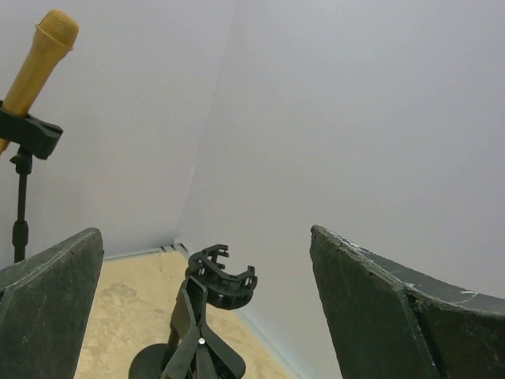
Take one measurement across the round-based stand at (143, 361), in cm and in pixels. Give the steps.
Physical size ≈ 4.8 cm
Edge pixels: (132, 361), (162, 361)
Size in the image = 162 − 132 = 30 px
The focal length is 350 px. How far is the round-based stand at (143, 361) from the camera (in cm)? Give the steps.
Distance = focal length × physical size / size in the image = 350 × 4.8 / 30 = 56.0 cm
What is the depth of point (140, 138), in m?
0.743
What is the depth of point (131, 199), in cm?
80.3
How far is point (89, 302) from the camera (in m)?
0.135
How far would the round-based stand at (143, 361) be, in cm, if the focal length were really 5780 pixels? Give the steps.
Distance = focal length × physical size / size in the image = 5780 × 4.8 / 30 = 924.8 cm
